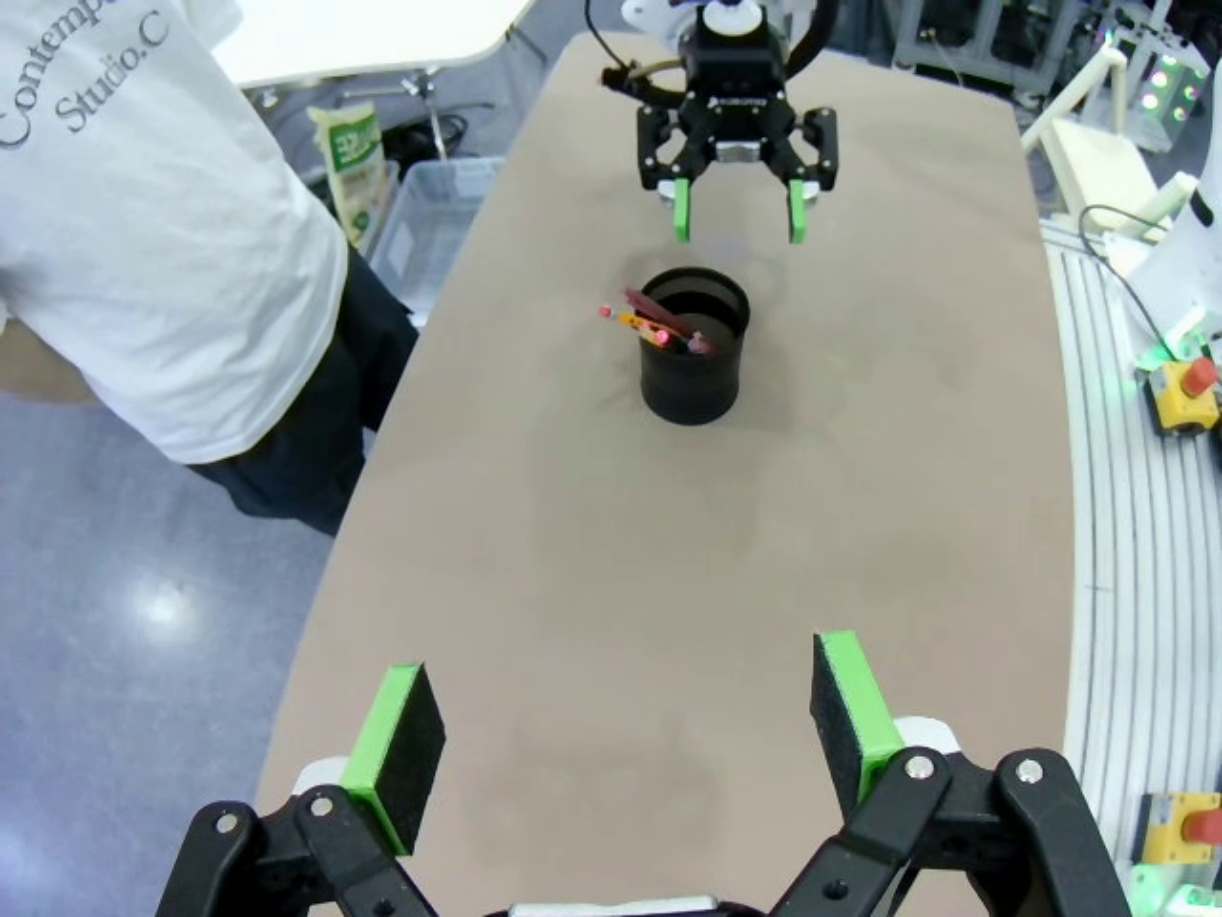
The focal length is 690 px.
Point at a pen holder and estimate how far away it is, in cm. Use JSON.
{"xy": [690, 390], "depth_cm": 51.2}
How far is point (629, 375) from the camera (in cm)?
58.1
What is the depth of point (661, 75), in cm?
75.7
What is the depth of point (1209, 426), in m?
0.64
